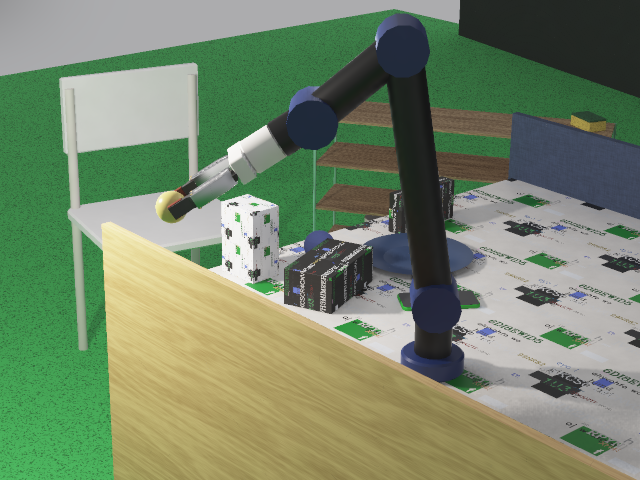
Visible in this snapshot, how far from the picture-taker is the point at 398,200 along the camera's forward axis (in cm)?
299.5

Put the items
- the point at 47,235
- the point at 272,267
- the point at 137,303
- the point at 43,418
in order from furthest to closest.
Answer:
1. the point at 47,235
2. the point at 43,418
3. the point at 272,267
4. the point at 137,303

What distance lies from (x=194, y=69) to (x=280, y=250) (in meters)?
1.26

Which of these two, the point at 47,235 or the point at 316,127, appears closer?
the point at 316,127

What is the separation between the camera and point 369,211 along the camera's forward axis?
4070 millimetres

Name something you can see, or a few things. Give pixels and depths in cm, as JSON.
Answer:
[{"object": "box", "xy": [250, 238], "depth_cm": 271.7}]

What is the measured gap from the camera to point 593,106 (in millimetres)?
6826

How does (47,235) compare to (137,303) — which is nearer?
(137,303)

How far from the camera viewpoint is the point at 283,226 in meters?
5.15

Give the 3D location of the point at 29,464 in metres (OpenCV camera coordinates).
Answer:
(-0.752, 0.581, 3.491)

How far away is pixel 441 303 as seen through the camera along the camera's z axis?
230.1 cm

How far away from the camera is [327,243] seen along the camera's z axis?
2755 millimetres

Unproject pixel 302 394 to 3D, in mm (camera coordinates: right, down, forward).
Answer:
(-29, 257, 2244)

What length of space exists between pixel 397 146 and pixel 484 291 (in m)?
0.59

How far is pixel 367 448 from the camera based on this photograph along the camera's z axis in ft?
7.04

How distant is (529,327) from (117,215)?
5.519ft

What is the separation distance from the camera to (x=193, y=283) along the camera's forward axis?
241.9 cm

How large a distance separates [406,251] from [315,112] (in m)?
0.76
